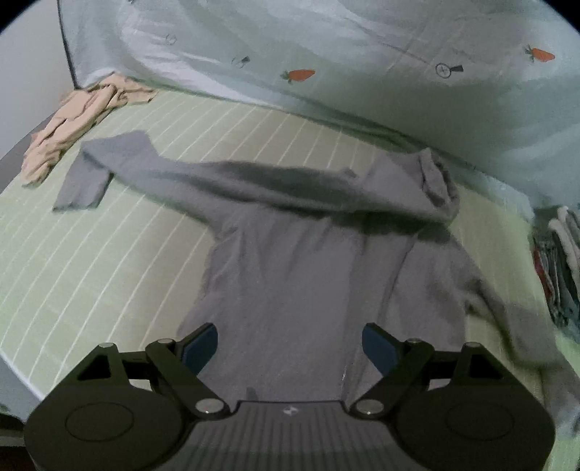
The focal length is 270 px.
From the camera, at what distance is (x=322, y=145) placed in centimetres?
47.2

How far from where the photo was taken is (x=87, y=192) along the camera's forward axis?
12.58 inches

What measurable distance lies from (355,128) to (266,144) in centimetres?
20.5

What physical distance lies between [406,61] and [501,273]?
411 mm

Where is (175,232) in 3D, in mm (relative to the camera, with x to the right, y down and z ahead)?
(-142, -22, 312)

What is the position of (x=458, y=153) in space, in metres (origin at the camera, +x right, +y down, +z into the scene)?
(0.372, -0.212, 0.474)

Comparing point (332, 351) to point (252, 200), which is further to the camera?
point (252, 200)

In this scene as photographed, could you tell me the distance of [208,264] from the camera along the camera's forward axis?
0.279 metres

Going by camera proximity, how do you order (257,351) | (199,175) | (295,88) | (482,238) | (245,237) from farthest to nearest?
(295,88), (482,238), (199,175), (245,237), (257,351)

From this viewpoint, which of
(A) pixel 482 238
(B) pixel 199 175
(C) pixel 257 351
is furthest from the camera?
(A) pixel 482 238

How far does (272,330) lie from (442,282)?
232 millimetres

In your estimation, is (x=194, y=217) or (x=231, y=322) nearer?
(x=231, y=322)

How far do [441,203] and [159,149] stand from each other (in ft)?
1.537

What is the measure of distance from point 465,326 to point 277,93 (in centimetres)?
54.7

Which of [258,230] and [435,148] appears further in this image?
[435,148]

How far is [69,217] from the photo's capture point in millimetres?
293

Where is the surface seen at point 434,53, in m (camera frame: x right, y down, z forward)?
(0.245, -0.332, 0.307)

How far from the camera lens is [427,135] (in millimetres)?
465

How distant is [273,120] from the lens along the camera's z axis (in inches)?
19.56

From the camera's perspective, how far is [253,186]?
0.332 metres

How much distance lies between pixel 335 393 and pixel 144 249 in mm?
267

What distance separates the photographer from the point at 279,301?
0.877ft

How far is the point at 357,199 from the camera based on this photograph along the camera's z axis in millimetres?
310
